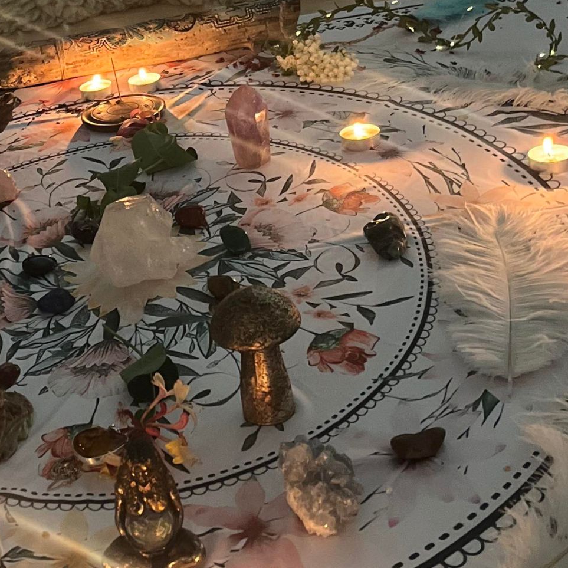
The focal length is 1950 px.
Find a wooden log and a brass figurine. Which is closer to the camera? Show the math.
Wooden log: at (148, 42), depth ~ 200.5 cm
Brass figurine: at (258, 349), depth ~ 133.6 cm
Depths: 133.6 < 200.5
Answer: brass figurine
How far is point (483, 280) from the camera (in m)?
1.46
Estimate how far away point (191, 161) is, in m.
1.72
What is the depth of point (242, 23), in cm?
200.1
